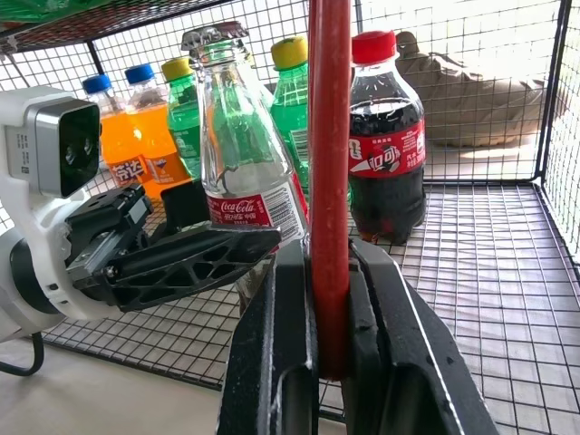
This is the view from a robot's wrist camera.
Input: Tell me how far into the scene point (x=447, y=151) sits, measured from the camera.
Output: 41 cm.
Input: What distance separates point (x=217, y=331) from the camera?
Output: 25 cm.
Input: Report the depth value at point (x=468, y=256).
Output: 26 cm.
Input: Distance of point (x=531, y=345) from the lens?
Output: 19 cm.
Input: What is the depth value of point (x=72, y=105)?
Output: 16 cm.
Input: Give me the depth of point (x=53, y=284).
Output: 16 cm.
